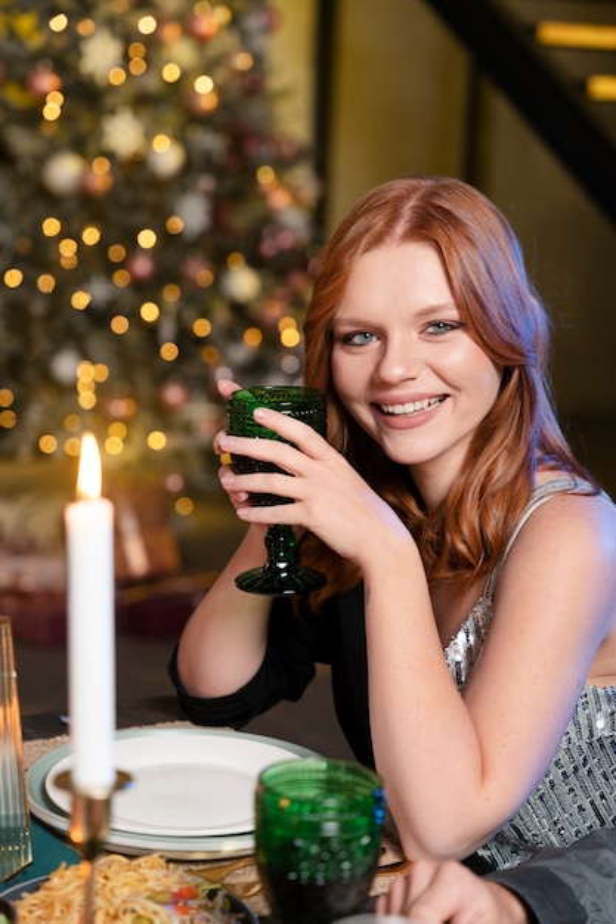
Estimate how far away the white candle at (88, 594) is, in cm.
129.9
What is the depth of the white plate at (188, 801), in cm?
177.0
